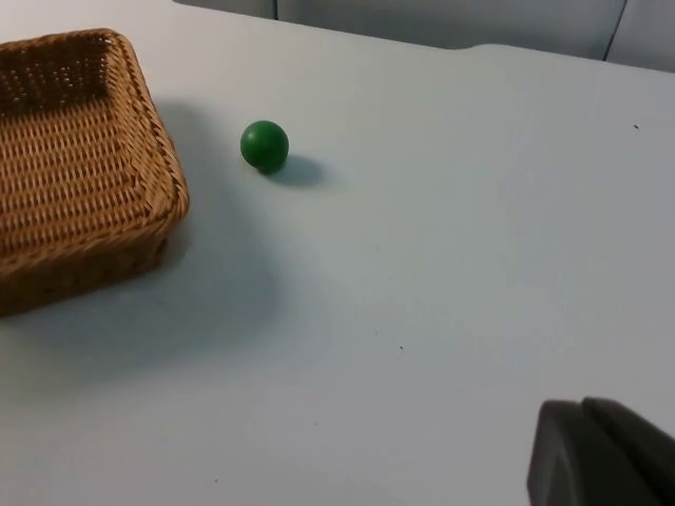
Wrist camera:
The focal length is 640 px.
(1) If the robot shifts sideways to the camera's left, does it go toward or away from the basket at (95, 192)?
Solution: toward
(2) Where should a robot be, left or right of the basket at (95, 192), to pull it away from the side edge of the picture it's nearest?
Solution: right
